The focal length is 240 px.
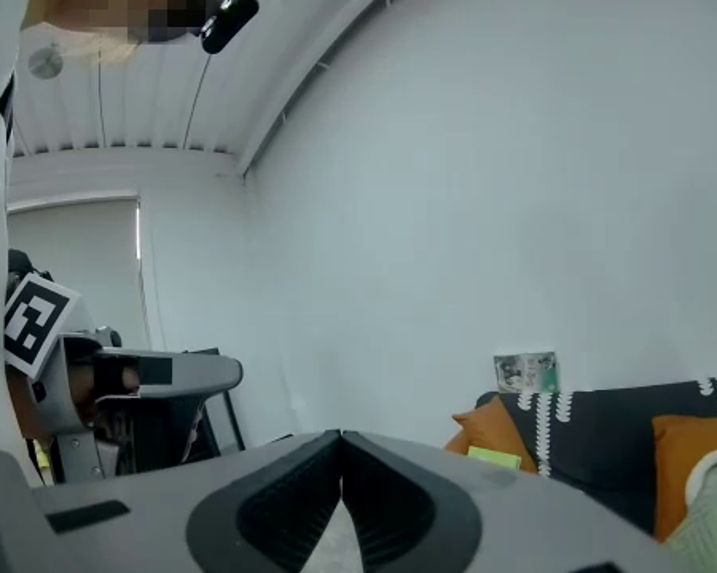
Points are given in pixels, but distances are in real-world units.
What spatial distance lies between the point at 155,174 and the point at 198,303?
53.59 inches

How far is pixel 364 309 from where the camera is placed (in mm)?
1281

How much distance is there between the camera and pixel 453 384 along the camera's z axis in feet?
3.052

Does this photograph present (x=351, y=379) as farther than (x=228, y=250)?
No

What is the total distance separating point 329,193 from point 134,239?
1.757m

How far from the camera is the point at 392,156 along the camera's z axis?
1125 millimetres

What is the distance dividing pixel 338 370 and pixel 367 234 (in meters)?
0.830

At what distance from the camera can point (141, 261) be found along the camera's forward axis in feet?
5.123

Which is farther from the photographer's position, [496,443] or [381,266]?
[381,266]

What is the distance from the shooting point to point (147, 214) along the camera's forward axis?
1.676 m

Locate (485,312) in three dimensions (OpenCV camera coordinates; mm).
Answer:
(473, 89, 846)

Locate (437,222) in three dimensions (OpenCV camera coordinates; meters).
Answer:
(0.328, -0.271, 0.984)

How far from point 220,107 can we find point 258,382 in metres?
2.480

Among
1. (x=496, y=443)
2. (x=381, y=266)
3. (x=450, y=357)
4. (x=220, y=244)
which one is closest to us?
(x=496, y=443)

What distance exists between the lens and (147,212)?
167.9 centimetres

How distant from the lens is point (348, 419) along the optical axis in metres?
1.390

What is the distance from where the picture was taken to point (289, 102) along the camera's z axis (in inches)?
72.60
